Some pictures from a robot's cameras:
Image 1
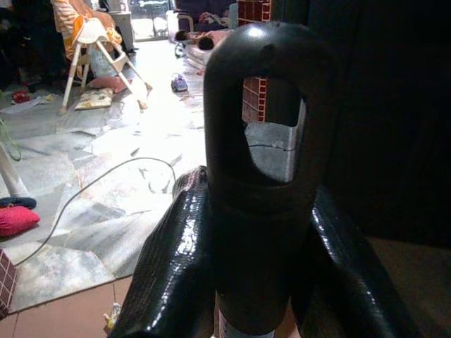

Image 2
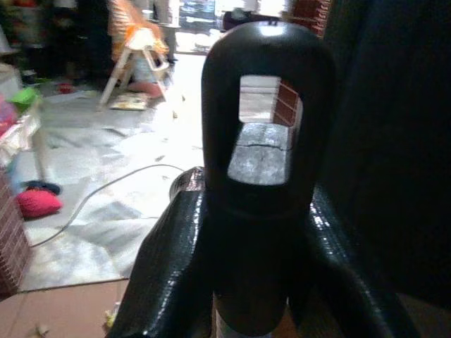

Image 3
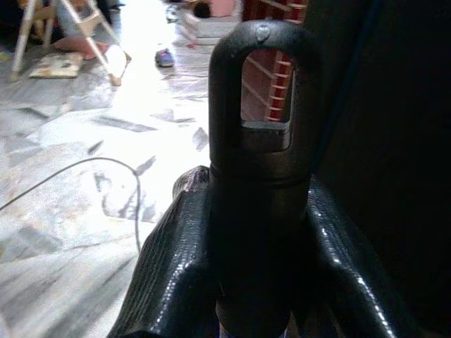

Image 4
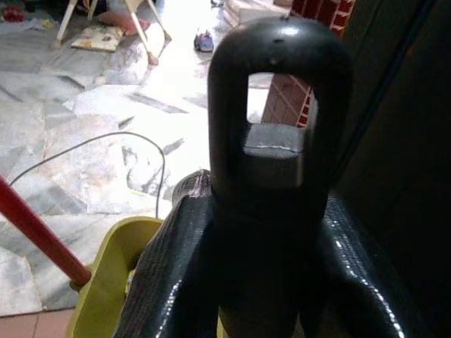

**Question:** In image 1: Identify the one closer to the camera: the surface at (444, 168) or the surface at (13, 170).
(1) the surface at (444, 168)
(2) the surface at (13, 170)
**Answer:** 1

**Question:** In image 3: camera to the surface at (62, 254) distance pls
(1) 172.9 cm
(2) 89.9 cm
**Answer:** 2

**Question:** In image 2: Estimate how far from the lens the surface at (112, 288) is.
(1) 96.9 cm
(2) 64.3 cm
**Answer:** 1

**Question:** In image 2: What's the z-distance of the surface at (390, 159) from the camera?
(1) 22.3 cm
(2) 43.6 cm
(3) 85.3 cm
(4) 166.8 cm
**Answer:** 3

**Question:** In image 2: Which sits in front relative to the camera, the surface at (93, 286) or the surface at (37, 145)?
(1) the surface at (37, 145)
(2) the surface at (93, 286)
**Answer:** 2

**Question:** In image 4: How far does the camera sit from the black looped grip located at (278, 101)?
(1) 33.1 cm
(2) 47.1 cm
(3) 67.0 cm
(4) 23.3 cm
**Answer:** 3

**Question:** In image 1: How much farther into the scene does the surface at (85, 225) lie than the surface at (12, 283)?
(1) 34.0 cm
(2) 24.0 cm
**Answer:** 2

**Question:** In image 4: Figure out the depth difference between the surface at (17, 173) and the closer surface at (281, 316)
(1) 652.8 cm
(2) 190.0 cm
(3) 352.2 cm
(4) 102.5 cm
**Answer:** 4

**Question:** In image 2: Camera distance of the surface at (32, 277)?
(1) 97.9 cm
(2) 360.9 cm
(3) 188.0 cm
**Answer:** 1

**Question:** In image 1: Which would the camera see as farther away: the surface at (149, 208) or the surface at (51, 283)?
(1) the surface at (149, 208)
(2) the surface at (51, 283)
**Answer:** 1

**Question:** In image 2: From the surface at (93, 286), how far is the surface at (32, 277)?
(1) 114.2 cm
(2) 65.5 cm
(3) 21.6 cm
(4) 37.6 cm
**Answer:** 3

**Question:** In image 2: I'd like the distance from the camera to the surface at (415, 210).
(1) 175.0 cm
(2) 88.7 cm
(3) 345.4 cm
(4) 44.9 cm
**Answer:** 2

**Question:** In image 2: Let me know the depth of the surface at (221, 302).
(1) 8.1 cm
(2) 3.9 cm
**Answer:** 1

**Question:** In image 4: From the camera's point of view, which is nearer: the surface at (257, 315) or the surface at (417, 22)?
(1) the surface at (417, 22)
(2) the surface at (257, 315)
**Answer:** 2

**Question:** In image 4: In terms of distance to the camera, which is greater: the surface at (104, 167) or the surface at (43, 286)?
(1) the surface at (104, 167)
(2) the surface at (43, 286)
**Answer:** 1

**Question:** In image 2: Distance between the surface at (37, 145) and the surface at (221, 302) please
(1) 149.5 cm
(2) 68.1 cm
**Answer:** 1

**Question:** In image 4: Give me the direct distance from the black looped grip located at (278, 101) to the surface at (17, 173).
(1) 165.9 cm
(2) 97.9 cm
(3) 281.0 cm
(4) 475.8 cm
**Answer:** 2

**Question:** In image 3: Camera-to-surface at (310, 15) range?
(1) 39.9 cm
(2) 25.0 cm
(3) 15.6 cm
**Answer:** 1

